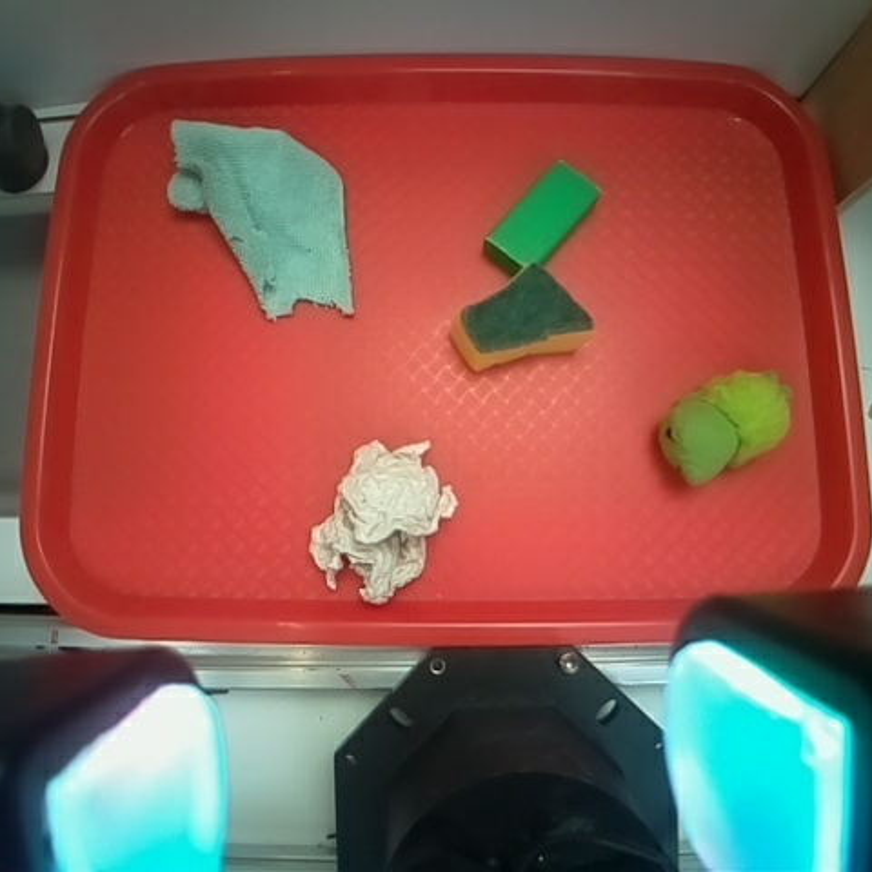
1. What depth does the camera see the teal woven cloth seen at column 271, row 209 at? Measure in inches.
12.0 in
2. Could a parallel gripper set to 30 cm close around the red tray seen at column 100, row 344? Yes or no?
no
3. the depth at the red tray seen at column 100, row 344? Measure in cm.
30.0 cm
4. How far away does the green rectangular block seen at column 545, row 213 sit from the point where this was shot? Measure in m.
0.307 m
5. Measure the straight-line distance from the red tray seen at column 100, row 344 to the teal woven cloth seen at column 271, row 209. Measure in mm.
111 mm
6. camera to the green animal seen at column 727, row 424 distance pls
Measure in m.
0.282 m
